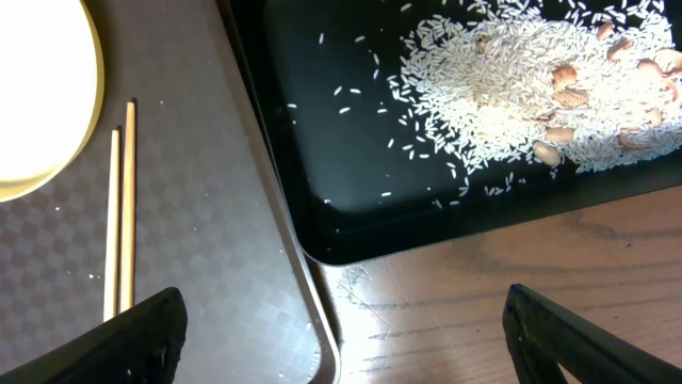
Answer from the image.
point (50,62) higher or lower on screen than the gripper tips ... Higher.
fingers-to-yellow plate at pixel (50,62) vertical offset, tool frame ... 54mm up.
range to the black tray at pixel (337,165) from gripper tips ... 153mm.
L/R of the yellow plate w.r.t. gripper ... Left.
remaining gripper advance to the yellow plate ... 175mm.
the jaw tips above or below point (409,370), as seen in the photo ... Above.
